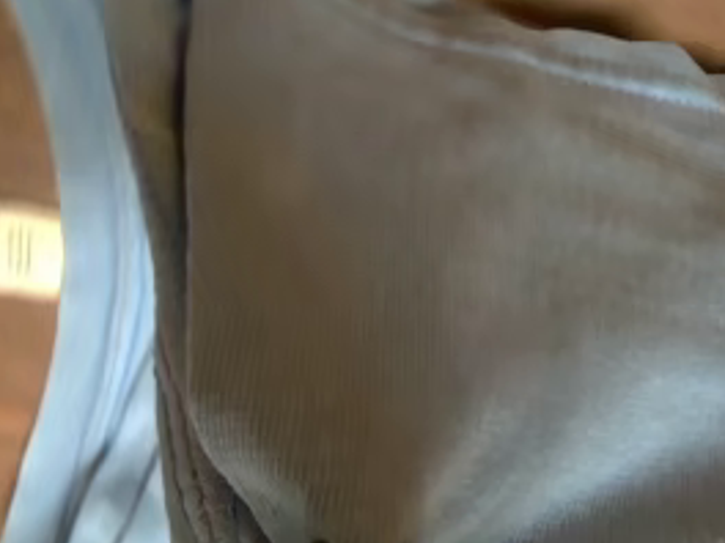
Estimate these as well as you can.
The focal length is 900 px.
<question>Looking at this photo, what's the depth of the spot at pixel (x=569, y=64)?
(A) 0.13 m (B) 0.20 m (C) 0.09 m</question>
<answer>B</answer>
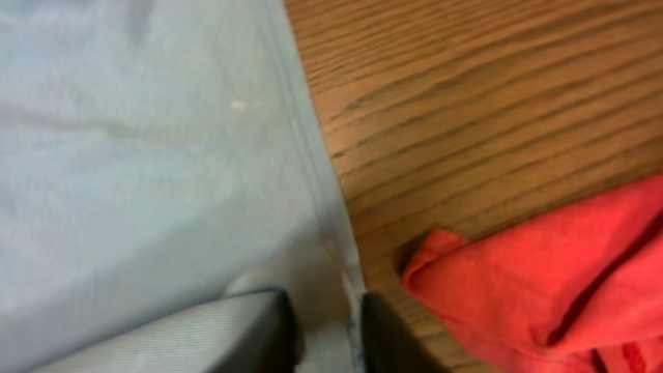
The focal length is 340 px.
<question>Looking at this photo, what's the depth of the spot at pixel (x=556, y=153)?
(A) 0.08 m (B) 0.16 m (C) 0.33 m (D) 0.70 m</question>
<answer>B</answer>
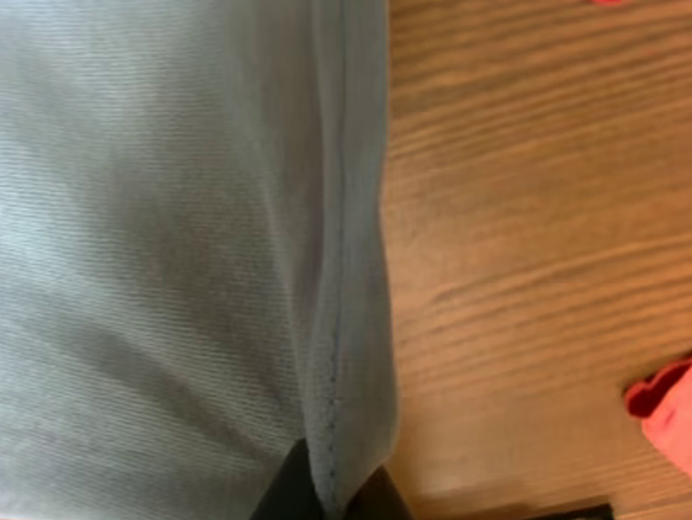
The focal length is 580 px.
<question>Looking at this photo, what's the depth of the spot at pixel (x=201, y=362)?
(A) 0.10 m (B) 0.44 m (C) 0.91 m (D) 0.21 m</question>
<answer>D</answer>
